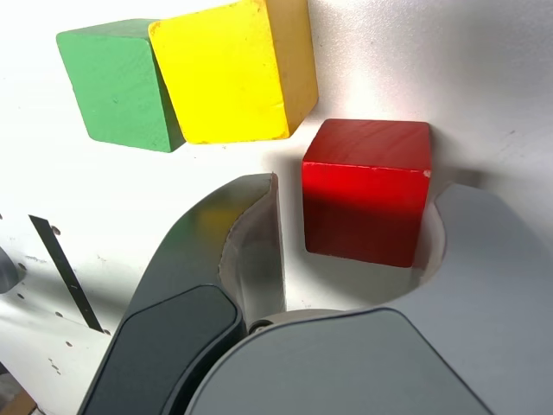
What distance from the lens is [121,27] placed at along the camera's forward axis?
4.91 inches

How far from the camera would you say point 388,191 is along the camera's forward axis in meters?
0.105

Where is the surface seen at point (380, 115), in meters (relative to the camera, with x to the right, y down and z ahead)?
(0.042, -0.036, 0.133)

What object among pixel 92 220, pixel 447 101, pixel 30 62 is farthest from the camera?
pixel 92 220

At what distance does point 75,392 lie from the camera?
1.704ft

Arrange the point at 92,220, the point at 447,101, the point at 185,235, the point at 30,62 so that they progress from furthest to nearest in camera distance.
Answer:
the point at 92,220, the point at 30,62, the point at 447,101, the point at 185,235

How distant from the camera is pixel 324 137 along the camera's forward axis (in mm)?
126

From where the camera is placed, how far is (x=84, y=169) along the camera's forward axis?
212 mm

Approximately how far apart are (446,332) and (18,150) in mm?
267

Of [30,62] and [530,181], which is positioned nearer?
[530,181]

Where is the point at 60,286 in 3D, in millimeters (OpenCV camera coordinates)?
(-205, 75, 320)

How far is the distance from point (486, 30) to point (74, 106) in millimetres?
194

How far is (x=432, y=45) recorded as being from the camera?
0.374ft

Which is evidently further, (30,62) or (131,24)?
(30,62)

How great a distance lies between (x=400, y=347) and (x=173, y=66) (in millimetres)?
100

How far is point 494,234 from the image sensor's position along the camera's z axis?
79 mm

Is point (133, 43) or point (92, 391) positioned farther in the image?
point (133, 43)

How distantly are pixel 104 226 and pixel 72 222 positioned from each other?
3.2 cm

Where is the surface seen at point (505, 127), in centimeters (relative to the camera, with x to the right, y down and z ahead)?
(8.3, -2.9, 12.0)

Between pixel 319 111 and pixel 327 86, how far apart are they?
0.011 metres

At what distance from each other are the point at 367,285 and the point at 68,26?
0.652 ft

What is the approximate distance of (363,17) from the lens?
0.382 ft

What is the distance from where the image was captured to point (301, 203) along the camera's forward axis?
0.170 metres
